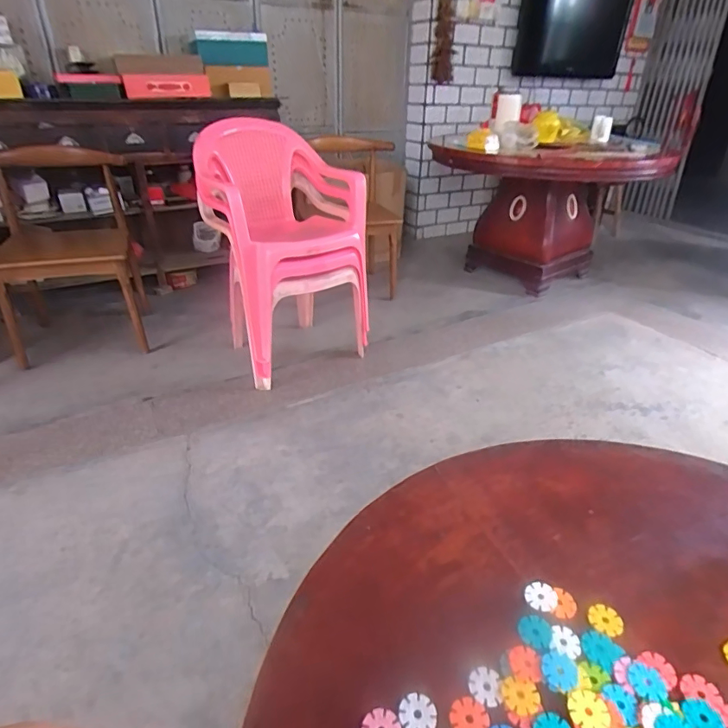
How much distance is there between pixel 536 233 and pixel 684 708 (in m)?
2.11

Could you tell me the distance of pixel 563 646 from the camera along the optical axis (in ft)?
1.48

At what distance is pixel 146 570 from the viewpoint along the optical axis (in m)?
1.09

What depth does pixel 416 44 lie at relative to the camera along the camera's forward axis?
2439 millimetres

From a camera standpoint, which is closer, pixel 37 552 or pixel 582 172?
pixel 37 552

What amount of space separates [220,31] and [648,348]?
2.26 m

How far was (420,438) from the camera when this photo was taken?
1.49 m

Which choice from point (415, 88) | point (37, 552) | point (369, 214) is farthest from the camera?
point (415, 88)

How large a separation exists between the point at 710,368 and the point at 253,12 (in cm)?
243.6

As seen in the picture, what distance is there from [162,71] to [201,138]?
47.9 cm

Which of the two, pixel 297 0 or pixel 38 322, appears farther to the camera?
pixel 297 0

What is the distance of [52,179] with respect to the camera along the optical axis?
1925 millimetres

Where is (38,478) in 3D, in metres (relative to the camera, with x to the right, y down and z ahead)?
(-0.845, 0.297, 1.248)

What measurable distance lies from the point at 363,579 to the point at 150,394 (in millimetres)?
1335

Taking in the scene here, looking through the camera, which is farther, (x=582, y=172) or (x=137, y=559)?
(x=582, y=172)

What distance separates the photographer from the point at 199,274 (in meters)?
2.33

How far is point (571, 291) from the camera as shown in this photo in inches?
92.13

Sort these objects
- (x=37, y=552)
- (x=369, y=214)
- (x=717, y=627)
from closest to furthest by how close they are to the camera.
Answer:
(x=717, y=627), (x=37, y=552), (x=369, y=214)

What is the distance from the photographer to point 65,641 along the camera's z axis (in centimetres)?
94.7

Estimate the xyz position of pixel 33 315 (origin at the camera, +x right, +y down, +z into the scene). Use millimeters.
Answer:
(-1338, -198, 1946)

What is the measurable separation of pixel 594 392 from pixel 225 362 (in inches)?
52.56

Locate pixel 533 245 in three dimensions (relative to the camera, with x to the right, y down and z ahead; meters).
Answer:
(0.800, -0.556, 2.265)

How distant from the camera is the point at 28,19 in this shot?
178.0 centimetres
